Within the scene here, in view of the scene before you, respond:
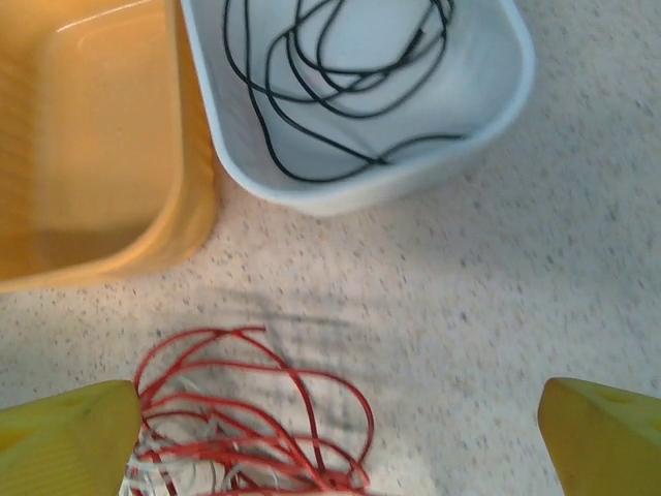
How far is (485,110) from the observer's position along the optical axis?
0.23 m

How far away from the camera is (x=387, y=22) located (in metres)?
0.28

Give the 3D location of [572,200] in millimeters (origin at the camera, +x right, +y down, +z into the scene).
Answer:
(140, -30, 233)

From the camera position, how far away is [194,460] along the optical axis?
0.758 ft

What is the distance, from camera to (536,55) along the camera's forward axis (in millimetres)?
257

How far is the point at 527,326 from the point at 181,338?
0.679ft

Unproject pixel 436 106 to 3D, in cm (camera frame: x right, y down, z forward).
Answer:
(6.6, -9.1, 25.3)

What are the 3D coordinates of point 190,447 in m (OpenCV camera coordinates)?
(-0.082, 0.113, 0.232)

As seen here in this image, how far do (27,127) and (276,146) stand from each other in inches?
7.66

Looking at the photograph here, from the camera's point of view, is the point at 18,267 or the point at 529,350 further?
the point at 18,267

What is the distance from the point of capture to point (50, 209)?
0.29m

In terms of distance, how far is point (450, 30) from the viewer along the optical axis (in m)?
0.25

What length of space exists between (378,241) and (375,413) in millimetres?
100

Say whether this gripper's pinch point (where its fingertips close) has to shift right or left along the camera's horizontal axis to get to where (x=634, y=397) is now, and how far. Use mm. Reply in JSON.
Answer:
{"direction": "right", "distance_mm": 58}

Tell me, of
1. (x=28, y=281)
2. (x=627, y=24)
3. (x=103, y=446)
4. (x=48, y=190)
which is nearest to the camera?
(x=103, y=446)

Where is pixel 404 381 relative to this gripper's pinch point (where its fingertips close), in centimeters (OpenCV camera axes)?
(3.9, 3.8, 13.4)

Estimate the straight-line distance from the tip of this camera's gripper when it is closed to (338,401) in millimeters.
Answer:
147

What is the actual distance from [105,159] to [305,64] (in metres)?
0.16

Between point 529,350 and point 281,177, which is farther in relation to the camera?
point 281,177

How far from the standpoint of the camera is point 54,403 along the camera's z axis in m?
0.08

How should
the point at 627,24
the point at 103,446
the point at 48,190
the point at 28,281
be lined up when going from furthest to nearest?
1. the point at 48,190
2. the point at 627,24
3. the point at 28,281
4. the point at 103,446

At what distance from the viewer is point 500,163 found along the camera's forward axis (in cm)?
24.6

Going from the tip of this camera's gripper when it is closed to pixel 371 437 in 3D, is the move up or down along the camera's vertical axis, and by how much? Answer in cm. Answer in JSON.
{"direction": "down", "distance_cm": 6.8}

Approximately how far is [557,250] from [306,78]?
0.19 metres

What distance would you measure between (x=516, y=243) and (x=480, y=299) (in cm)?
3.9

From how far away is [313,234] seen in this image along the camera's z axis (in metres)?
0.26
